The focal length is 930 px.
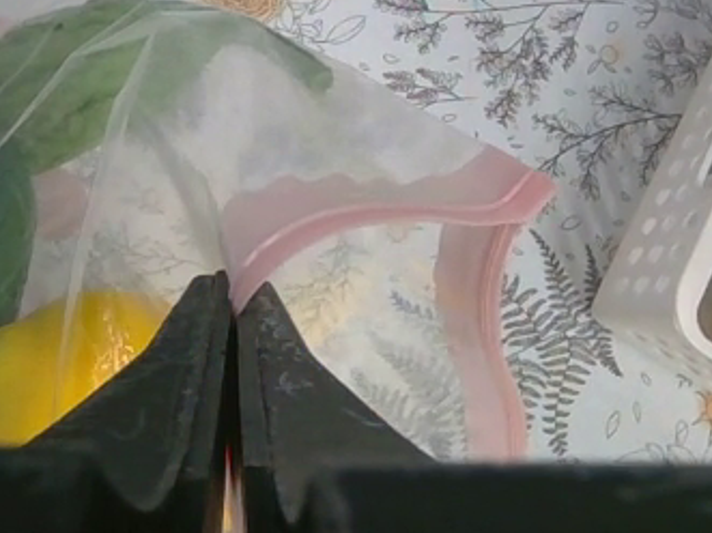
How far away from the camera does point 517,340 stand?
427 mm

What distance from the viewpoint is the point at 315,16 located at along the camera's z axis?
1.316 feet

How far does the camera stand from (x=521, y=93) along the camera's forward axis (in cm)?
42.9

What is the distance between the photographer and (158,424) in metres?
0.086

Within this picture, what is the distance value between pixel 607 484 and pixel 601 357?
41.7 cm

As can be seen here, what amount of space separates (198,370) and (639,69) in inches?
15.38

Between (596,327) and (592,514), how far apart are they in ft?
1.365

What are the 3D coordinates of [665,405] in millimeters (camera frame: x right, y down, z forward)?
(139, 62, 447)

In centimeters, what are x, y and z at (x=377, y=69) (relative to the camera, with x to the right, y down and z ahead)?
(0.9, -8.8, 40.9)

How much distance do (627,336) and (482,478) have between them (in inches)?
16.71

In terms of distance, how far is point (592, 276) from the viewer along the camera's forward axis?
1.438ft

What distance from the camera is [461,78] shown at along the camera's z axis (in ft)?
1.382

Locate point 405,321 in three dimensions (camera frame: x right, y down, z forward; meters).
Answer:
(0.020, 0.023, 0.414)

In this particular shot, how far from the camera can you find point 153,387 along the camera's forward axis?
0.315ft

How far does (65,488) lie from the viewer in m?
0.035

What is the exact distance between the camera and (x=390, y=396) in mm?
405

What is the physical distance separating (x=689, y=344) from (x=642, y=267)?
4.8 centimetres

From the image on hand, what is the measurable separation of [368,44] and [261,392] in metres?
0.331
